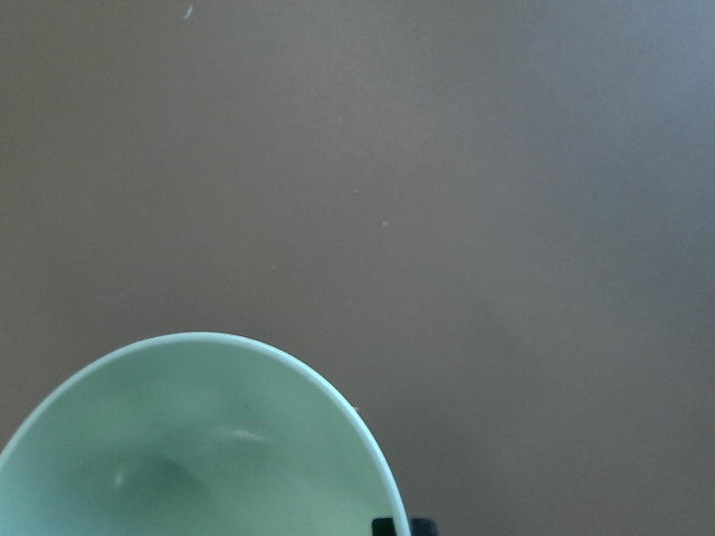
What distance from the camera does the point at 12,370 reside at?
0.289m

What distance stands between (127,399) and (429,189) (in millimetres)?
175

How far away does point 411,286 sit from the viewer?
0.262 metres

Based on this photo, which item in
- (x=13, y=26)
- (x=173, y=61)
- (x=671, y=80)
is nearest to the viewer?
(x=671, y=80)

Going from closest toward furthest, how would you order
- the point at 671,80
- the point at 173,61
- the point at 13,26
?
the point at 671,80
the point at 173,61
the point at 13,26

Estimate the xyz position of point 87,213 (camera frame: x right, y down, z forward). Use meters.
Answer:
(-0.163, -0.032, 0.310)

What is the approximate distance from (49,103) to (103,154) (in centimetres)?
6.4

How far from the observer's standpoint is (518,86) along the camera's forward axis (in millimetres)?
283

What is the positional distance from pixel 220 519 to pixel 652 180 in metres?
0.250

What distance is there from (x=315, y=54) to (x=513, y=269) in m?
0.177

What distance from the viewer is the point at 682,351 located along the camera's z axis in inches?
9.08

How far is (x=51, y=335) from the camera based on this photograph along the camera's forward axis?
0.291 metres

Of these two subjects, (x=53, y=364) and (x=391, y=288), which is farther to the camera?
(x=53, y=364)

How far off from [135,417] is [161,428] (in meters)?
0.011

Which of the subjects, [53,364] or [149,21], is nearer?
[53,364]

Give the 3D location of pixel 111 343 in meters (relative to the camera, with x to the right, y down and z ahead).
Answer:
(-0.135, 0.042, 0.283)

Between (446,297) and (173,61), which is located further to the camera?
(173,61)

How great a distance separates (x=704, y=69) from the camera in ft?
0.873

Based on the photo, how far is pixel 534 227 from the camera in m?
0.259

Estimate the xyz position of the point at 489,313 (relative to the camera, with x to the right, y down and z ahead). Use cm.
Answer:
(6.4, 2.3, 25.1)

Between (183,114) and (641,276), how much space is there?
272 mm

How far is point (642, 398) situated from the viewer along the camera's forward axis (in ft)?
0.747

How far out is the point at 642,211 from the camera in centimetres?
25.1
